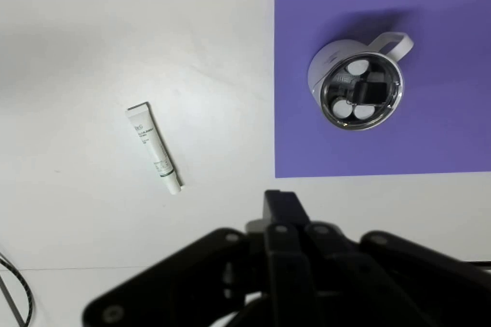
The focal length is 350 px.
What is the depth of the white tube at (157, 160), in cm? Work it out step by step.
Real span ~ 14.1 cm
Opposite edges: (135, 106), (171, 193)
Span in pixels = sqrt((171 - 135)**2 + (193 - 106)**2) = 94 px
Distance = focal length * real span / span in pixels = 350 * 14.1 / 94 = 52.5 cm
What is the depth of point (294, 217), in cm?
14.0
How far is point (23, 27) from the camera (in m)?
0.464
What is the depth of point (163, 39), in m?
0.458
